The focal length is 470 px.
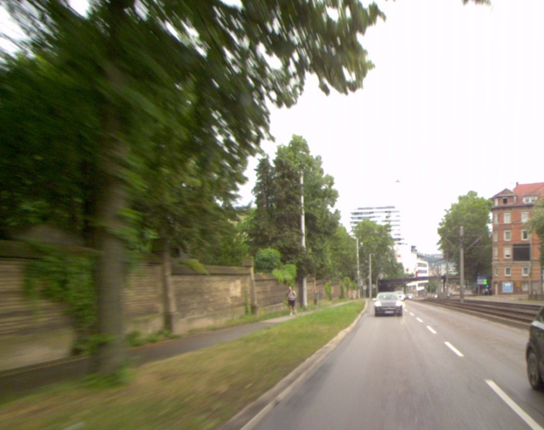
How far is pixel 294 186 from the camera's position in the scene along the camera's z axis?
118 ft

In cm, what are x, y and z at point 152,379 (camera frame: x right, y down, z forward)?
(-184, 267, 807)

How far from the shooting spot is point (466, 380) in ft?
25.1

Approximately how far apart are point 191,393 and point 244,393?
2.43 feet

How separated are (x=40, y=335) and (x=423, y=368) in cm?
805

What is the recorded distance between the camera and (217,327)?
773 inches

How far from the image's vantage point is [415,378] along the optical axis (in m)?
8.28

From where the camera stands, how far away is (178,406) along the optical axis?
21.0ft

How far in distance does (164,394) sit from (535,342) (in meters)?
5.30

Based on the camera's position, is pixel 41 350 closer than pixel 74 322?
Yes

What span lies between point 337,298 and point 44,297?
44.7 metres

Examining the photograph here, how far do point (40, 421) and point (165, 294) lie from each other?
32.3 feet

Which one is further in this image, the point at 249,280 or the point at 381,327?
the point at 249,280

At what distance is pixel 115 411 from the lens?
21.0 ft

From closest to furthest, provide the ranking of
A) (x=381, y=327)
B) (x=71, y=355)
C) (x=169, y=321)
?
(x=71, y=355) → (x=169, y=321) → (x=381, y=327)

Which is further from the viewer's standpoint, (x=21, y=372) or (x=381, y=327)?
(x=381, y=327)

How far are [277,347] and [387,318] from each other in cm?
1595

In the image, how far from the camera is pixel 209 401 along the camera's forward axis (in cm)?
662

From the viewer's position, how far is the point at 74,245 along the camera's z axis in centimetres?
1305

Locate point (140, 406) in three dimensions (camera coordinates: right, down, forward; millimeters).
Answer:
(-1649, 2528, 6547)

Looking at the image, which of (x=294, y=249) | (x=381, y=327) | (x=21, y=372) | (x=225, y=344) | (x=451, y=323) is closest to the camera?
(x=21, y=372)

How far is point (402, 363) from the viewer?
32.8ft

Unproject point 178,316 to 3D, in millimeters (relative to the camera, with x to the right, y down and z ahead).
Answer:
(-2844, 3322, 16284)
